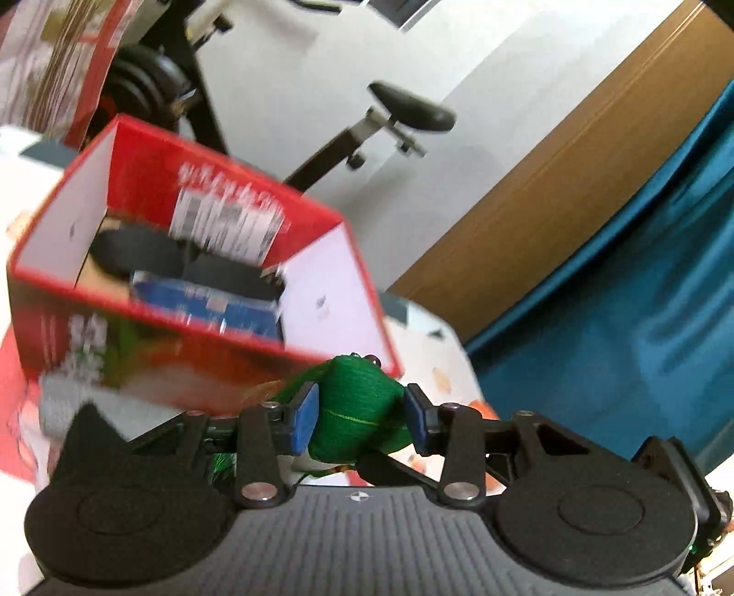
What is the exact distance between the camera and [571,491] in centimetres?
5.0

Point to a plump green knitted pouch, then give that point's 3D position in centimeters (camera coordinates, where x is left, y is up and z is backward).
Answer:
[356, 415], at (0.2, -4.4, -13.6)

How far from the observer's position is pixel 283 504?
55 millimetres

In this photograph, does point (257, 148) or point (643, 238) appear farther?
point (257, 148)

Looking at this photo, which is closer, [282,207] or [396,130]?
[282,207]

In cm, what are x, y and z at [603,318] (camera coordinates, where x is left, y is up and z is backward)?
(-42.2, -1.7, -48.7)

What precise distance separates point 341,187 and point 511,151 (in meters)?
0.678

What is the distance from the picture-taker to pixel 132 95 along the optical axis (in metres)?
0.567

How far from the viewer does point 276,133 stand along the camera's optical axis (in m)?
0.995

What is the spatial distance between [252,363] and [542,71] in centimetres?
100.0

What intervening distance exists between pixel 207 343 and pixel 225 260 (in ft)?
0.764

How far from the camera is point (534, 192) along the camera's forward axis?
0.638 m

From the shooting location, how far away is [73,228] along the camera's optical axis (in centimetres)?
19.9

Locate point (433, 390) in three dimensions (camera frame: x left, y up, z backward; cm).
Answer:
(-12.0, -13.3, -54.1)

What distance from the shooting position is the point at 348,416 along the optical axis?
13.6cm

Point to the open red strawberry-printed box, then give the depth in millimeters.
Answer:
(321, 239), 421 millimeters

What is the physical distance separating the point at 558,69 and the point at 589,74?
11.4 cm

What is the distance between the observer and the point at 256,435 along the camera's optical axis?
0.262ft

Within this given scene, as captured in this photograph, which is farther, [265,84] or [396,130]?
[265,84]
